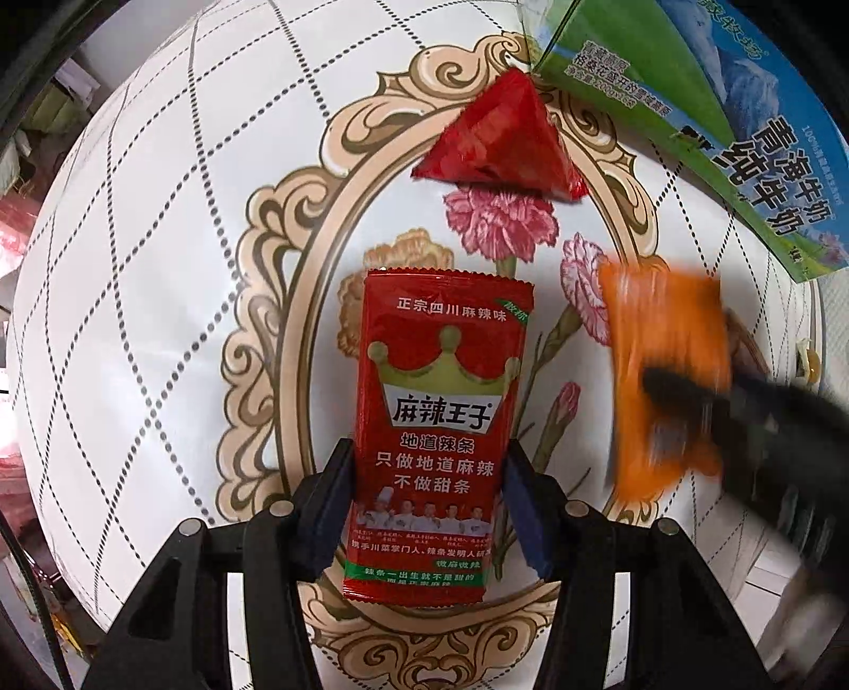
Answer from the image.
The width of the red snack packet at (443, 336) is 5cm.
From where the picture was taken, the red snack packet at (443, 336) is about 10cm away.
